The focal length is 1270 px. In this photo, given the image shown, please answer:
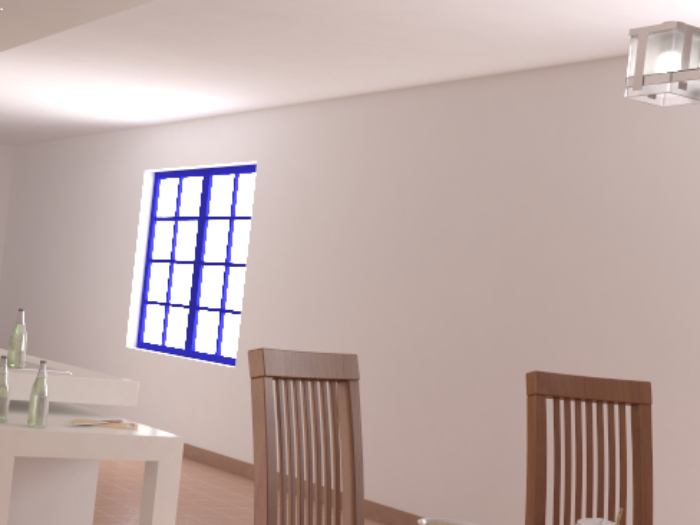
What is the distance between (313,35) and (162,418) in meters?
4.10

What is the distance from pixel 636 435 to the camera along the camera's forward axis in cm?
313

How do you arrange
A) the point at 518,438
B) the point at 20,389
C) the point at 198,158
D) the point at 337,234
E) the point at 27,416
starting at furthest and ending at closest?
the point at 198,158 > the point at 337,234 > the point at 518,438 > the point at 20,389 > the point at 27,416

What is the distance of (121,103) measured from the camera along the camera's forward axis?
912 cm

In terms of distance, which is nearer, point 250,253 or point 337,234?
point 337,234

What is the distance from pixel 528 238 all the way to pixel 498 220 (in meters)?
0.25

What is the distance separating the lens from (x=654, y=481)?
5.77 meters

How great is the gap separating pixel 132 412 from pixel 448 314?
3.76 metres

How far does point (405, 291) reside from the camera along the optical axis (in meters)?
7.32

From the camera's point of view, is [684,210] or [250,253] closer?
[684,210]

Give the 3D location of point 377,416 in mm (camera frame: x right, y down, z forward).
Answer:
(159, 892, 7390)

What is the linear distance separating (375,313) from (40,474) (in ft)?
10.3

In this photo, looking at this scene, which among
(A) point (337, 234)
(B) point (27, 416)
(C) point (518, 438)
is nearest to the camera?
(B) point (27, 416)

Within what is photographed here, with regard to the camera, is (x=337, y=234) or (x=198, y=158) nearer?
(x=337, y=234)

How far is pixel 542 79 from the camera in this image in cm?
662

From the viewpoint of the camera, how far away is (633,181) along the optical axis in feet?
19.9

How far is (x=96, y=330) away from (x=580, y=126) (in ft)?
17.9

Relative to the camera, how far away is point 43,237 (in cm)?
1174

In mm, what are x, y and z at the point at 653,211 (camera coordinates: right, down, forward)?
(1361, -227, 5955)

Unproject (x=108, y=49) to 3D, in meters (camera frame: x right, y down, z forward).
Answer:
(-1.36, -1.20, 7.12)

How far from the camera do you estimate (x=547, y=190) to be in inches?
256

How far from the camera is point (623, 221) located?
609 cm

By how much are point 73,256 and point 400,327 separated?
472 centimetres
